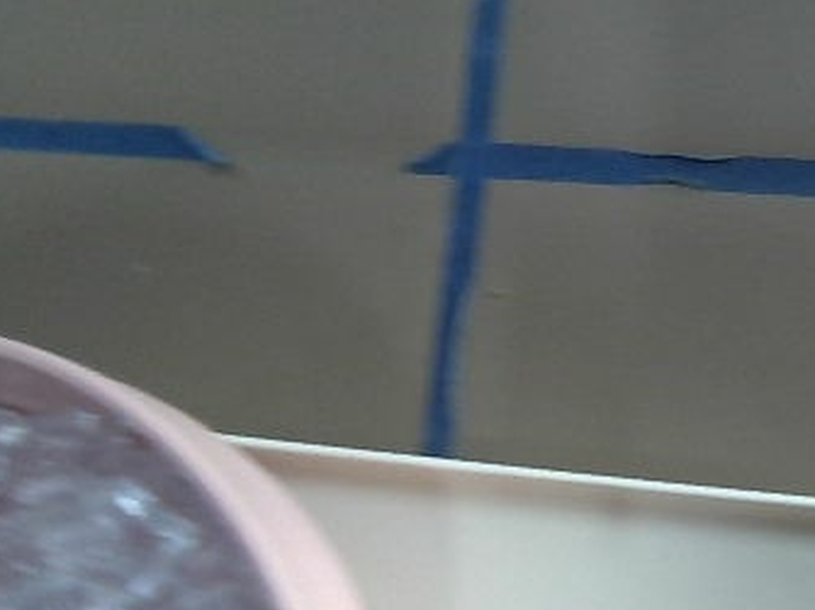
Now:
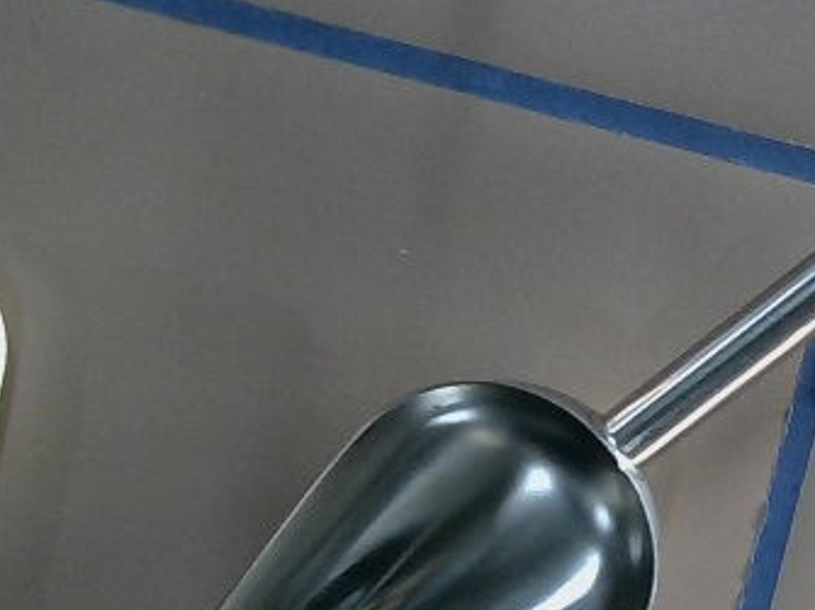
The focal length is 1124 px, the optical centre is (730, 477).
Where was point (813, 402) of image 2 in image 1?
out of view
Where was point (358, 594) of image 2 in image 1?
out of view
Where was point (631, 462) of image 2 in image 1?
out of view
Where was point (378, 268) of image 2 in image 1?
out of view
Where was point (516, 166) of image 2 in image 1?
out of view
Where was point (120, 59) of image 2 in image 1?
out of view
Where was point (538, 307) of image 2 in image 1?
out of view
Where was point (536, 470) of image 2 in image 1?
out of view
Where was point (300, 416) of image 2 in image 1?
out of view
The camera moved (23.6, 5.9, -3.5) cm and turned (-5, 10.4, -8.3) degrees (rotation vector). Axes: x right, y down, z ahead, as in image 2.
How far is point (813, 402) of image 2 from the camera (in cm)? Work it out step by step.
Same point in image 1: out of view, so can't triangulate
Estimated depth ≈ 35.3 cm
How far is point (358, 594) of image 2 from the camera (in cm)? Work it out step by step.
Same point in image 1: out of view, so can't triangulate
Estimated depth ≈ 33.2 cm
